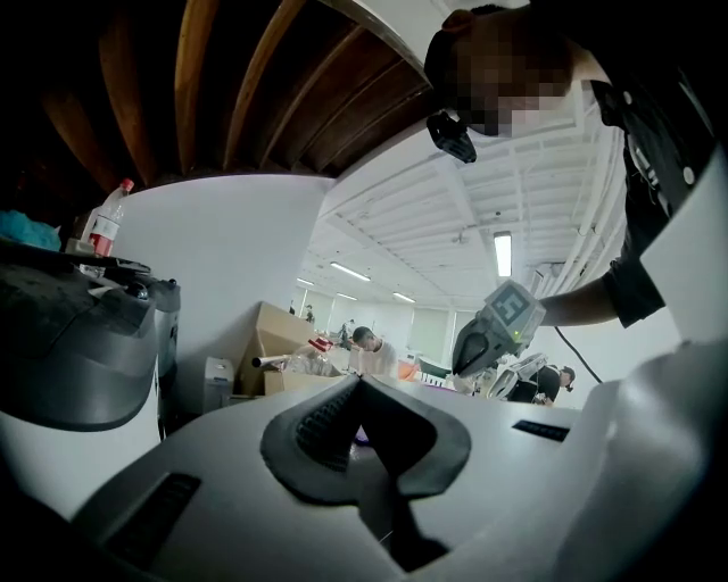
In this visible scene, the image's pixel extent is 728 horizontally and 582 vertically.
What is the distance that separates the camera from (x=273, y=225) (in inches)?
50.21

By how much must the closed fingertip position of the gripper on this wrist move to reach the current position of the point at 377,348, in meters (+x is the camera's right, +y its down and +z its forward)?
(0.158, 0.455, 1.367)

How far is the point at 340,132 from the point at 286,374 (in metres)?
1.542

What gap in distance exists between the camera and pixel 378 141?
1123mm

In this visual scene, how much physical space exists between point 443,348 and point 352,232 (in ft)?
13.978

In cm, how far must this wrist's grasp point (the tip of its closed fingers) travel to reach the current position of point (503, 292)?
27.0

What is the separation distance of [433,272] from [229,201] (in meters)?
3.668

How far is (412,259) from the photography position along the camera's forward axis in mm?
3303

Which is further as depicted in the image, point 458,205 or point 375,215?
point 375,215

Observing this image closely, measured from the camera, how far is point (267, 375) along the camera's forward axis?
2.100 feet

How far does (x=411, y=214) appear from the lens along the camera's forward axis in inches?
79.74

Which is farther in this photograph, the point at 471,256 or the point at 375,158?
the point at 471,256

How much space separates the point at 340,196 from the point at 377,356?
1619 millimetres

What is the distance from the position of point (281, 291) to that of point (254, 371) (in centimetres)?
77.6

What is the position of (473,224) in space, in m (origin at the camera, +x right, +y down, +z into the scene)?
(1.239, -0.720, 1.579)

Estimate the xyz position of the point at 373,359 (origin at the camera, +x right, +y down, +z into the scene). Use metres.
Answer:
(0.136, 0.611, 1.465)

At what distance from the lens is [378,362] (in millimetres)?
1438

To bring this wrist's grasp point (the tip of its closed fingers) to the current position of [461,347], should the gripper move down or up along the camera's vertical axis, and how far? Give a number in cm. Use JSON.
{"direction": "down", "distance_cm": 5.5}

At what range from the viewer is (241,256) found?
112.8 centimetres

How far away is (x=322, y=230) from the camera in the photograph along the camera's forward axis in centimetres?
280.0

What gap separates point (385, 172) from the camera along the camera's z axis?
1247 mm

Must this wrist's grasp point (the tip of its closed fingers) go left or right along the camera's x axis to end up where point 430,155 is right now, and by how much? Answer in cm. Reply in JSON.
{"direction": "right", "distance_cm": 50.4}

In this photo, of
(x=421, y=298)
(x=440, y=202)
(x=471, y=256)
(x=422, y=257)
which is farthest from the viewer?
(x=421, y=298)

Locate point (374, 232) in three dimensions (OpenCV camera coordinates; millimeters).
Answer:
(262, -944, 2659)

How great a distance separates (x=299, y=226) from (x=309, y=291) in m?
3.919

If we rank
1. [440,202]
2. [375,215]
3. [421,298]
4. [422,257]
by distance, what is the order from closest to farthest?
[440,202], [375,215], [422,257], [421,298]

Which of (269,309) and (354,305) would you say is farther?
(354,305)
